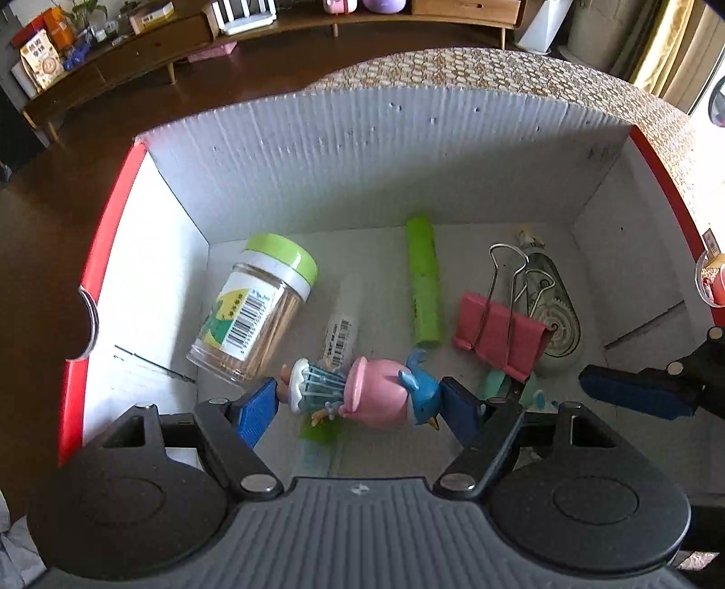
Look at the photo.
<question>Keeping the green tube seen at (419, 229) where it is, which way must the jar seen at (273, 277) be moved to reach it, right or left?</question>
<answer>right</answer>
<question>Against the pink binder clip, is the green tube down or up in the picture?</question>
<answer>up</answer>
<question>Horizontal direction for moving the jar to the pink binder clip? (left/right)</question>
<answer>right</answer>
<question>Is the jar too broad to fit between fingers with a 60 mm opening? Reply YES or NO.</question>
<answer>NO</answer>
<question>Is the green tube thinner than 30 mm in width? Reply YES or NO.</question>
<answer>YES</answer>
